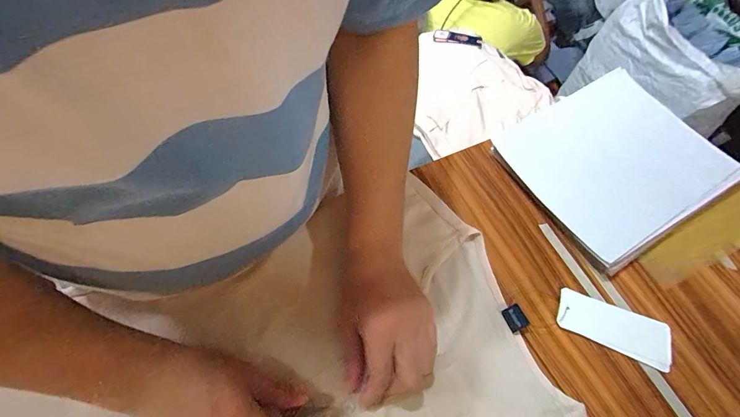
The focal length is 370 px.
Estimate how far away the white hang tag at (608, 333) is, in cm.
40.6
